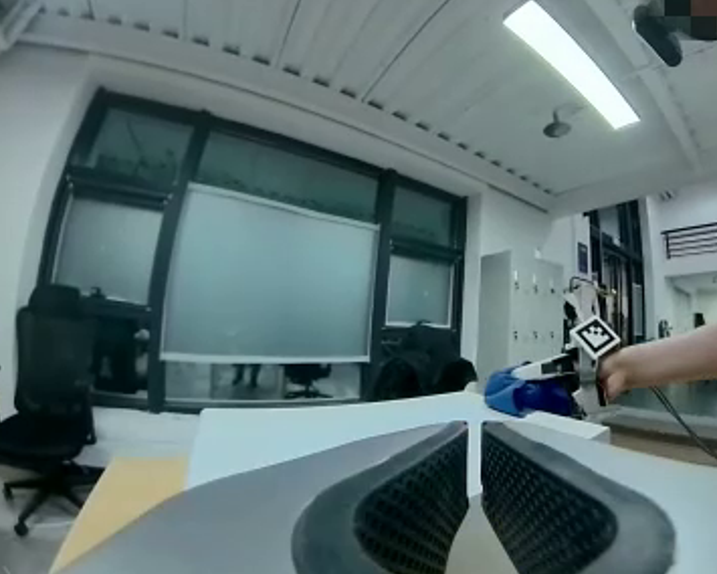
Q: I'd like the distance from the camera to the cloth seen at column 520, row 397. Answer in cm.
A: The depth is 41.0 cm.
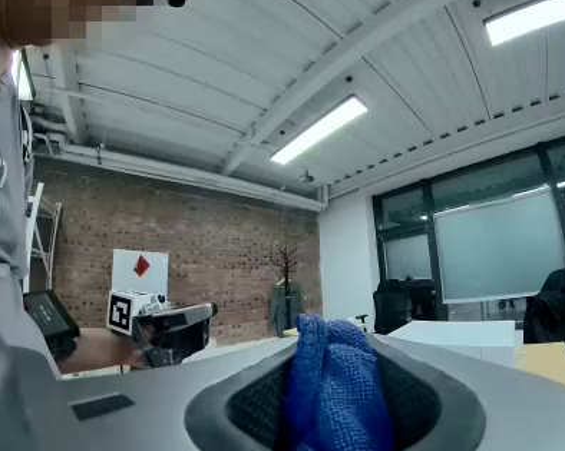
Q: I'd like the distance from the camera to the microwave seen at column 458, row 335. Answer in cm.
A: The depth is 52.4 cm.
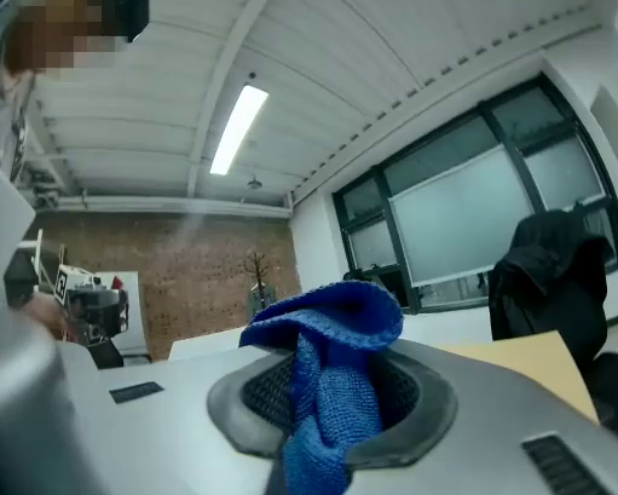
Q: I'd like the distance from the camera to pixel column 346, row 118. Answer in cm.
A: The depth is 195.5 cm.
